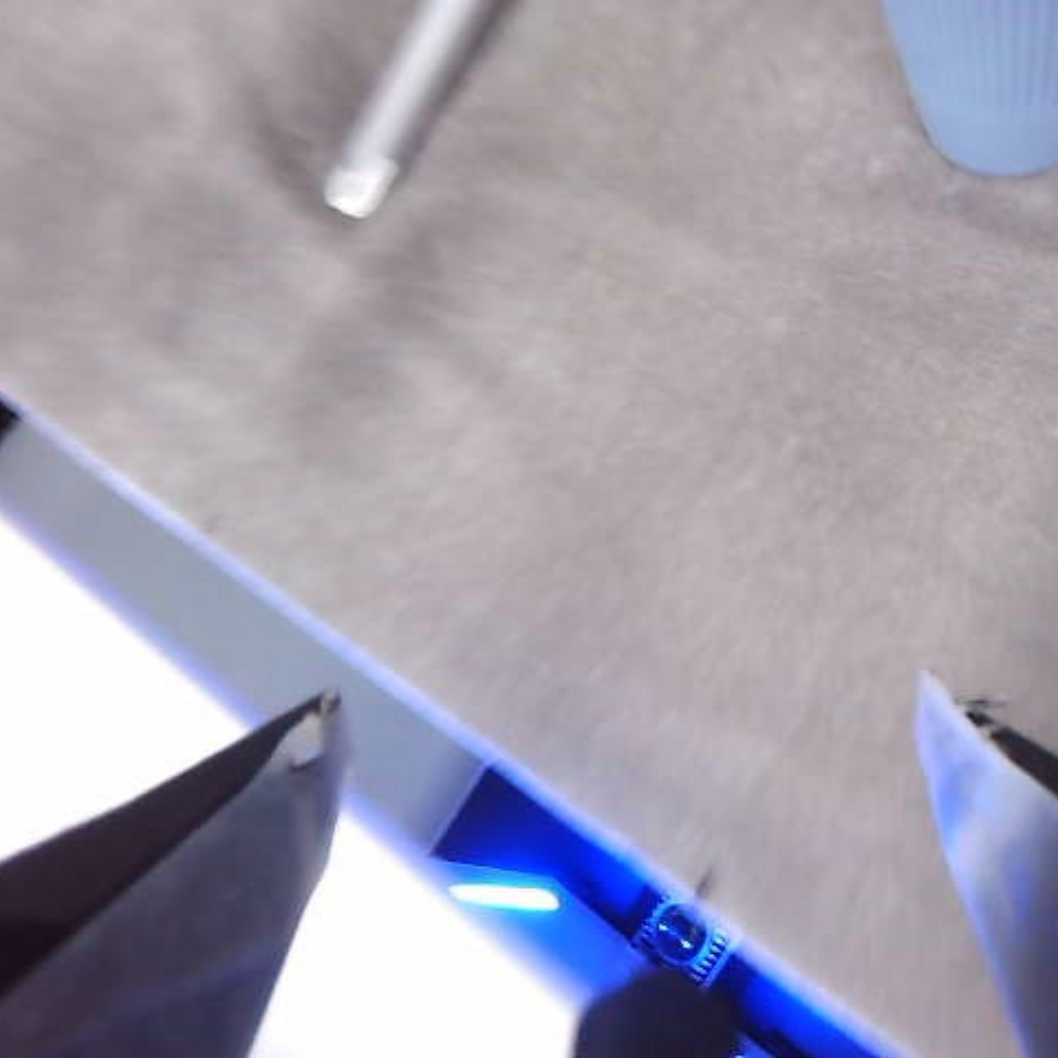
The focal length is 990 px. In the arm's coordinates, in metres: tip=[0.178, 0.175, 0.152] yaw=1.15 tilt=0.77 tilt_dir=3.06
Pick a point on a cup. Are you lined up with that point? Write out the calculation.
Cup: pixel (1015, 76)
Spot straight below the gripper: (805, 804)
Offset right in the picture: about 0.069 m
Offset up in the picture: about 0.167 m
Picture right, in the arm's axes = (cos(yaw), sin(yaw)) = (cos(1.15), sin(1.15)) = (0.408, 0.913)
Picture up, in the arm's axes = (-sin(yaw), cos(yaw)) = (-0.913, 0.408)
Move = offset right * picture right + offset up * picture up = 0.069 * (0.408, 0.913) + 0.167 * (-0.913, 0.408) = (-0.124, 0.131) m
New position = tip + move = (0.178, 0.175) + (-0.124, 0.131) = (0.054, 0.306) m
Length of the move = sqrt((-0.124)^2 + 0.131^2) = 0.180 m
Lined up (within 0.02 m)? 0.180 >= 0.02, so no
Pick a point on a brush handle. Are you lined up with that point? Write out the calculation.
Brush handle: pixel (408, 100)
Spot straight below the gripper: (805, 804)
Offset right in the picture: about -0.136 m
Offset up in the picture: about 0.260 m
Picture right, in the arm's axes = (cos(yaw), sin(yaw)) = (cos(1.15), sin(1.15)) = (0.408, 0.913)
Picture up, in the arm's axes = (-sin(yaw), cos(yaw)) = (-0.913, 0.408)
Move = offset right * picture right + offset up * picture up = -0.136 * (0.408, 0.913) + 0.260 * (-0.913, 0.408) = (-0.293, -0.018) m
New position = tip + move = (0.178, 0.175) + (-0.293, -0.018) = (-0.115, 0.157) m
Length of the move = sqrt((-0.293)^2 + (-0.018)^2) = 0.294 m
Lined up (within 0.02 m)? 0.294 >= 0.02, so no
